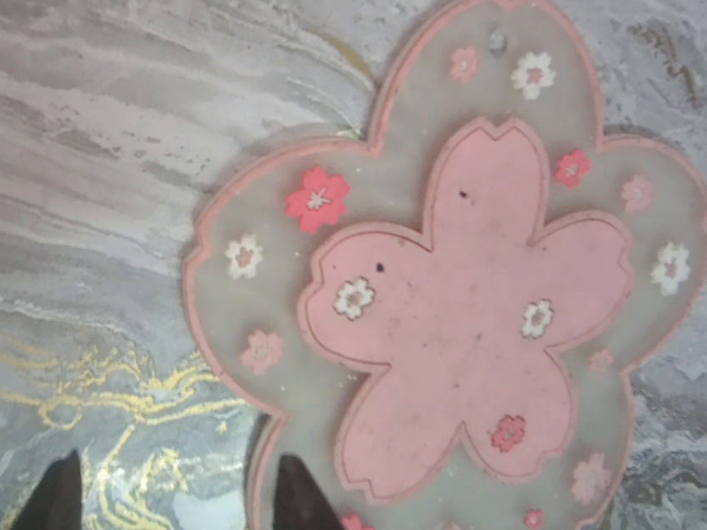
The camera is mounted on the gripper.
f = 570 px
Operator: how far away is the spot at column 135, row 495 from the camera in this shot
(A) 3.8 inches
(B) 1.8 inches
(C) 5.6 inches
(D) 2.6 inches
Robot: (C)
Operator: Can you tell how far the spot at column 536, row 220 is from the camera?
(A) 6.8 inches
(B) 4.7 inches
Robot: (A)
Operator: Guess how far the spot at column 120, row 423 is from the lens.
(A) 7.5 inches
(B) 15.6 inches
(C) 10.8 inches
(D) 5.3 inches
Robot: (D)
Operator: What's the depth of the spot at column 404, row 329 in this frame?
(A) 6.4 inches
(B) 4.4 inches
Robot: (A)
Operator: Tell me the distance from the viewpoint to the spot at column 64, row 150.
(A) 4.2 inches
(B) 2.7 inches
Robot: (A)
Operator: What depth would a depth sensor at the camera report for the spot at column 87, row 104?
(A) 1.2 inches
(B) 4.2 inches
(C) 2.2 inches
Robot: (B)
